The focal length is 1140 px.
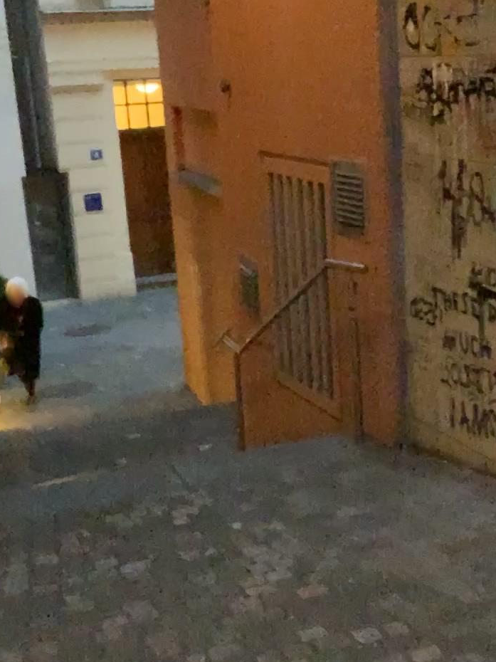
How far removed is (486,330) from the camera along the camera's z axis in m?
4.50

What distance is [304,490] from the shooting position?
15.5 ft

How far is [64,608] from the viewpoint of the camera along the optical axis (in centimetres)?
370

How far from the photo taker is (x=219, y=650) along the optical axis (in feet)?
10.7

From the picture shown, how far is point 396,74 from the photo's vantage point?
4851mm

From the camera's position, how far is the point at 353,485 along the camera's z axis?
186 inches

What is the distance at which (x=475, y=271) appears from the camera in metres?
4.51

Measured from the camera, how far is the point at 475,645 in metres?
3.08

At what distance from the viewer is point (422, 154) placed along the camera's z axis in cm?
476
